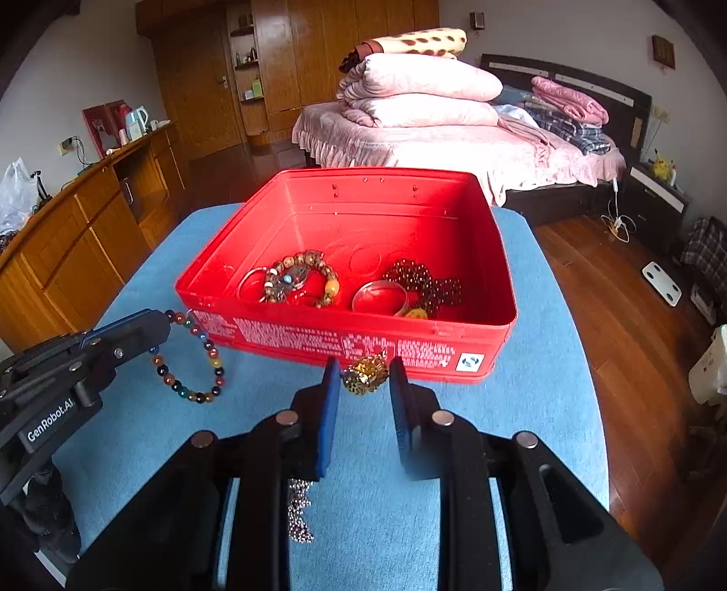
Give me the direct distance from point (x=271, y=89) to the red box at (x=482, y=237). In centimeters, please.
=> About 327.5 cm.
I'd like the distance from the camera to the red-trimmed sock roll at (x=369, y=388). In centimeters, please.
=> Not in the image.
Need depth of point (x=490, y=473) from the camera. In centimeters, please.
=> About 6.2 cm.
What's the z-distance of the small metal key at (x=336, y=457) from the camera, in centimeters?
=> No small metal key visible.
